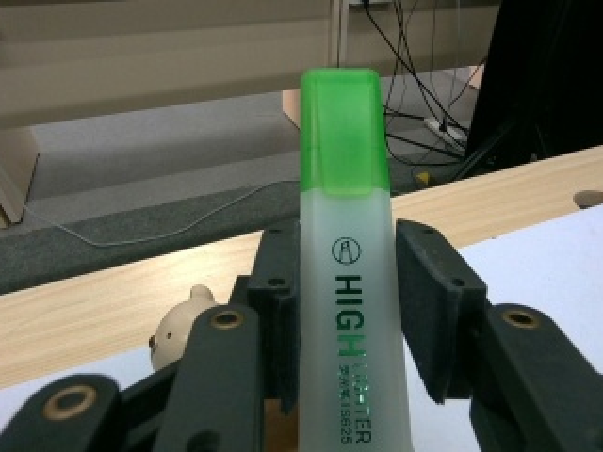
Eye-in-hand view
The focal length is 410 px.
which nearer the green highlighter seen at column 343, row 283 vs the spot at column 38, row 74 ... the green highlighter seen at column 343, row 283
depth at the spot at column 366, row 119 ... 10 cm
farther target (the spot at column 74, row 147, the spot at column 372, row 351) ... the spot at column 74, row 147
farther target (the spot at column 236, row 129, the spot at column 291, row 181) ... the spot at column 236, row 129
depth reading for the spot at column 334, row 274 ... 9 cm
